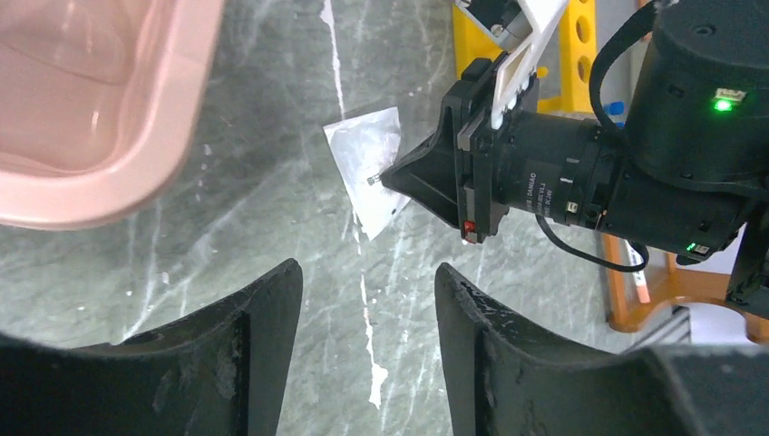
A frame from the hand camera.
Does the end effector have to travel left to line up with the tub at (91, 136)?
yes
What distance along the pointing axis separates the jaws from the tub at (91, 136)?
86 millimeters
